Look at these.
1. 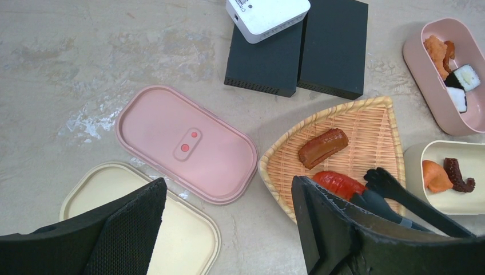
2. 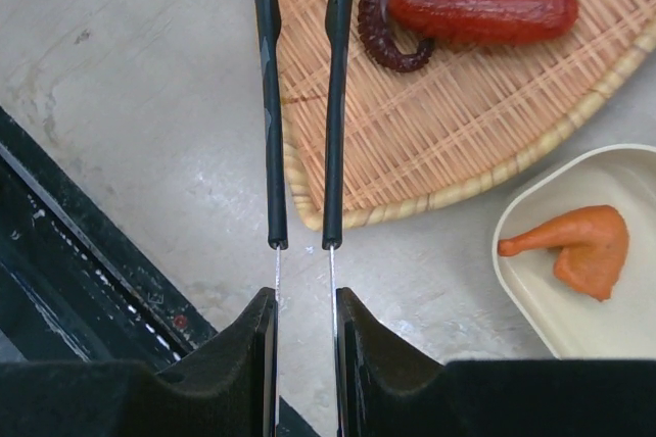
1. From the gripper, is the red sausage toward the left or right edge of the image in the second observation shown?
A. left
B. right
B
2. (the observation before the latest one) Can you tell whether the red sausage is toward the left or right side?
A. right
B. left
A
